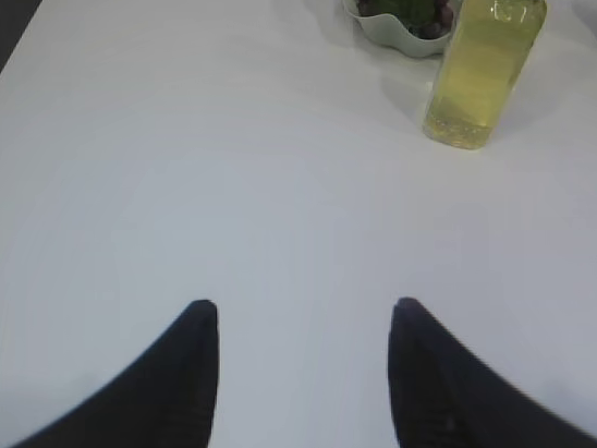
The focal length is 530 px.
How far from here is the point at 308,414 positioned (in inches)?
13.54

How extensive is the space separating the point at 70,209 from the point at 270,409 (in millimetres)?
221

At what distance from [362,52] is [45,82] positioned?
0.314 metres

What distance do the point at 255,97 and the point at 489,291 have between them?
27.2cm

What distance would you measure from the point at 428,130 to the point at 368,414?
26.4 cm

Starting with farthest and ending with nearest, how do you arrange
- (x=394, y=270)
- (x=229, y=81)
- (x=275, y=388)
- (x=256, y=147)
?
(x=229, y=81), (x=256, y=147), (x=394, y=270), (x=275, y=388)

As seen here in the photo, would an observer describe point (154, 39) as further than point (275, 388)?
Yes

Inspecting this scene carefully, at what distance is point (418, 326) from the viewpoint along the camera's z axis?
0.343 ft

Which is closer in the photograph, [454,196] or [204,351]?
[204,351]

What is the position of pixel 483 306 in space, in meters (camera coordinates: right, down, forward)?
(0.132, 0.059, 0.391)

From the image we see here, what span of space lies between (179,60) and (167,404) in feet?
1.649

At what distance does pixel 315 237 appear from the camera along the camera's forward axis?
41.9cm

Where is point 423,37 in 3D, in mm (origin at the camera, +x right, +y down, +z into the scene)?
(127, -190, 540)

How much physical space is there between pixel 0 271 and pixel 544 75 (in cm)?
52.5

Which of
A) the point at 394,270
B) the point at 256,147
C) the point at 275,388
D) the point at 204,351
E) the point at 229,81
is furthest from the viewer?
the point at 229,81

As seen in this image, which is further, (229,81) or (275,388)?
(229,81)

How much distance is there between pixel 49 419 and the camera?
1.100ft

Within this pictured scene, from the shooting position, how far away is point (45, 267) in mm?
394

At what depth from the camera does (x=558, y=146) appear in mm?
486

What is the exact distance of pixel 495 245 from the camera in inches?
16.56

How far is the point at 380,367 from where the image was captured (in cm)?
36.3

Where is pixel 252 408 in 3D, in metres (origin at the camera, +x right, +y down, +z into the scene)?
(-0.029, 0.115, 0.344)

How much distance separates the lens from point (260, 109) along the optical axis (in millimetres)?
499
